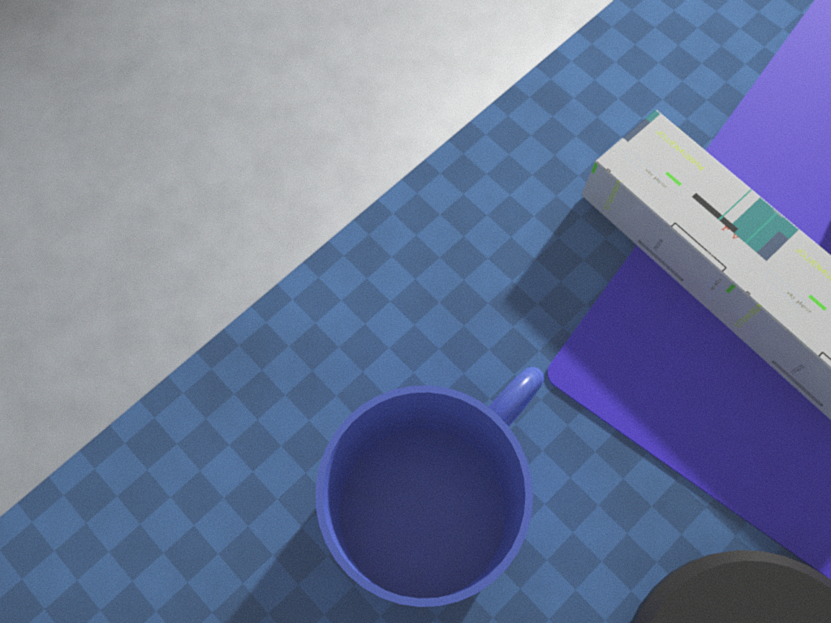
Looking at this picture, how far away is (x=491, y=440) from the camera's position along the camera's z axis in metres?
0.357

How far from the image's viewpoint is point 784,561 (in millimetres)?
369

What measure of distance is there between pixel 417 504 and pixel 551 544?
68 millimetres

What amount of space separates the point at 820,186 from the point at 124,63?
1430 millimetres

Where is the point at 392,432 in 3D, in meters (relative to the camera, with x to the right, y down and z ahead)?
(-0.012, 0.061, 0.396)

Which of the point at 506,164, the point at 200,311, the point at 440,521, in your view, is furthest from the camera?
the point at 200,311

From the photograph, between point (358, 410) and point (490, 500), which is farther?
point (490, 500)

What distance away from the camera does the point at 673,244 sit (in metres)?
0.411

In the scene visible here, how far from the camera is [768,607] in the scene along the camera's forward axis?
0.360 meters

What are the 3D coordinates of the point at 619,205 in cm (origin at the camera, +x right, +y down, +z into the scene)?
(11.0, -5.7, 42.6)

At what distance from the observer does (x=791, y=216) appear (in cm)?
44.7

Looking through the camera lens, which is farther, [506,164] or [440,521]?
[506,164]

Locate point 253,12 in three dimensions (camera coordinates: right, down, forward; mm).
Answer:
(-328, -605, 1603)

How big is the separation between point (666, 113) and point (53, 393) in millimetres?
1171

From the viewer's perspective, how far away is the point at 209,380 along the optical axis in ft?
1.362

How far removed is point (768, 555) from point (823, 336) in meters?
0.108

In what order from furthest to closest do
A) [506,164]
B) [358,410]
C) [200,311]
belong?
[200,311] → [506,164] → [358,410]

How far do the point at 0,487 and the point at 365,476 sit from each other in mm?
1109

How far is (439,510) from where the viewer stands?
0.388 metres

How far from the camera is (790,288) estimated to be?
39.1 centimetres

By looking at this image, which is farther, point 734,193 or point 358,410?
point 734,193

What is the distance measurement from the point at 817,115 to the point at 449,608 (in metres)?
0.353

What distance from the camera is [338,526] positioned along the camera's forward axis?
1.228 feet
